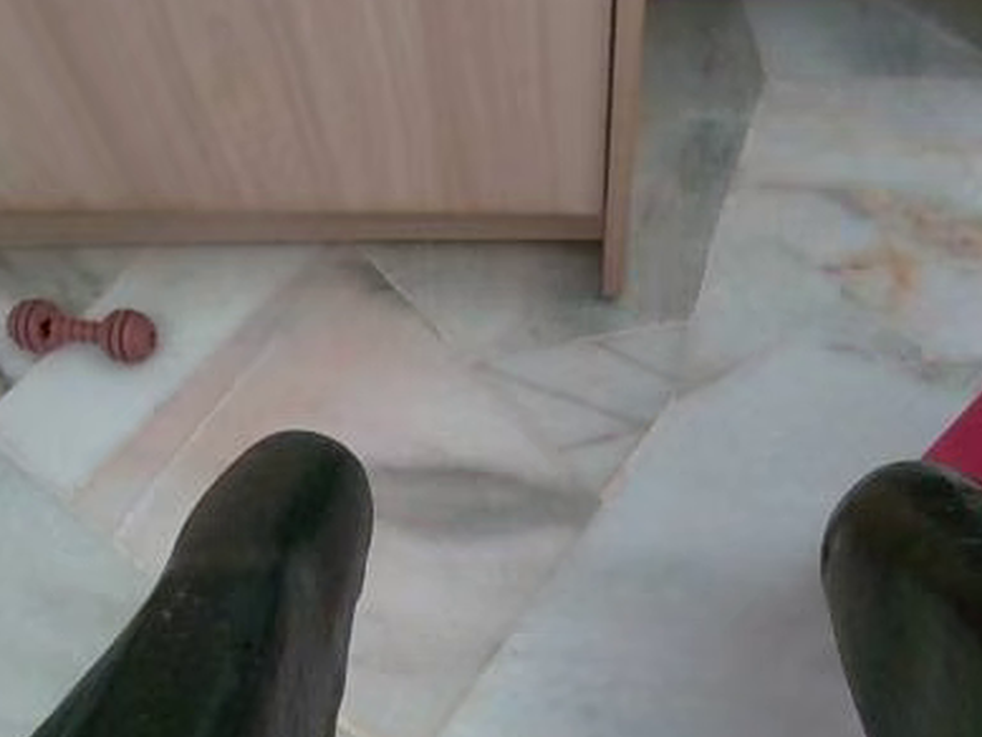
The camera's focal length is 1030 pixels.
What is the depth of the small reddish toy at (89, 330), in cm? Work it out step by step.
Real size ~ 11.9 cm
Edges: (8, 323), (156, 337)
Apparent size = sqrt((156 - 8)**2 + (337 - 323)**2) = 149 px
Distance from the camera = focal length * real size / apparent size = 1030 * 11.9 / 149 = 82.3 cm
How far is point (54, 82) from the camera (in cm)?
66.3
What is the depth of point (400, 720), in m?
0.651
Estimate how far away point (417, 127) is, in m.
0.683
